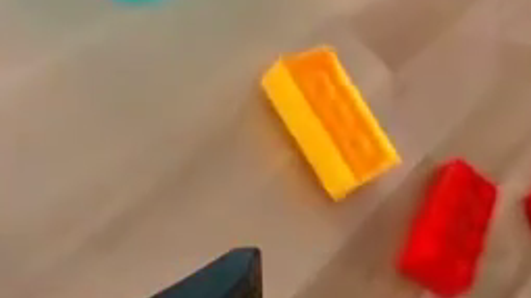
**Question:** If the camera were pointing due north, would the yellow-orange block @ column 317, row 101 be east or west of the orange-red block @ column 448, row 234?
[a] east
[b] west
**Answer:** b

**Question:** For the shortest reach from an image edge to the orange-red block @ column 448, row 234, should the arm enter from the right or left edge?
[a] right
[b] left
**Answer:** a

